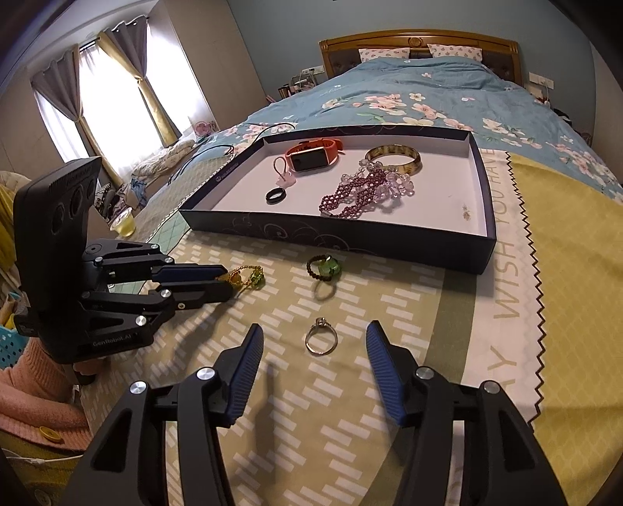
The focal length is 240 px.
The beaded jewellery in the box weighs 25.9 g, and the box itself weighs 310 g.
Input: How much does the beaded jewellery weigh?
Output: The beaded jewellery weighs 25.9 g.
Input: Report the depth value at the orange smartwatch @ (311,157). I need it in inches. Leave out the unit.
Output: 10.0
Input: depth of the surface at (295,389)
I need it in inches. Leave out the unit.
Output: 4.7
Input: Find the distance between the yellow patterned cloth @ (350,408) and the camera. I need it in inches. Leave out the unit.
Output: 4.1
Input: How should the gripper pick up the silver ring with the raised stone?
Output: Gently, by the band, avoiding the stone.
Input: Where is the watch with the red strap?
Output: The watch with the red strap is in the shallow dark-edged box.
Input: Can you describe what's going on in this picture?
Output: Black grippers are positioned around rings and other jewellery on a patterned cloth, with a shallow box of accessories and a flowery bed behind.
